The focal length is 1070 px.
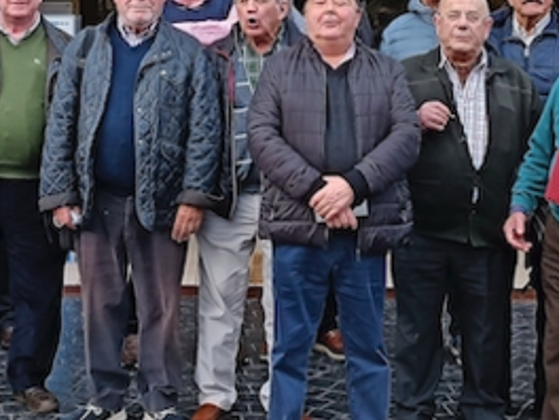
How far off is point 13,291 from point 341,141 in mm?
1727

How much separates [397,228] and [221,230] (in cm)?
86

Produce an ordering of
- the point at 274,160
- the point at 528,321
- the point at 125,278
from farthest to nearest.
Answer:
the point at 528,321, the point at 125,278, the point at 274,160

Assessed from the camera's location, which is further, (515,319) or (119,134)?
(515,319)

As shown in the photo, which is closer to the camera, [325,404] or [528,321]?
[325,404]

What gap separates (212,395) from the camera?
15.1 feet

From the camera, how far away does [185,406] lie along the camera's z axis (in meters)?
4.84

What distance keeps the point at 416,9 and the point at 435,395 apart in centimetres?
179

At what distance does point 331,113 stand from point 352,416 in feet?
3.77

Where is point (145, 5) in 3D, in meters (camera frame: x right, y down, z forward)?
(-0.54, -0.81, 4.23)

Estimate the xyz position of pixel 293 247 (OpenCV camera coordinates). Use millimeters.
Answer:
(49, 135, 3969)

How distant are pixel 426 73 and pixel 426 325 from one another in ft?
3.33

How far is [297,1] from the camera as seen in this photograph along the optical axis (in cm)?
410

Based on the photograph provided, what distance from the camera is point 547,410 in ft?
13.7

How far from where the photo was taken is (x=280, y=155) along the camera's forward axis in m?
3.85

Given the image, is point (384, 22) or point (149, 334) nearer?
point (149, 334)

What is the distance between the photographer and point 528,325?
633 cm

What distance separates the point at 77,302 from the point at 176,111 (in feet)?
9.91

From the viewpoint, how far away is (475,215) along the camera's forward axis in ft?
14.0

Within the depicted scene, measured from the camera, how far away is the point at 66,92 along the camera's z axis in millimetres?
4280

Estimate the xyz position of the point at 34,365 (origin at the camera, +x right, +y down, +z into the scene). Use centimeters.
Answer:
(-110, 70, 483)

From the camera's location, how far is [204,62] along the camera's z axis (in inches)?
170

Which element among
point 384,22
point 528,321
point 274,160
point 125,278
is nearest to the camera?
point 274,160
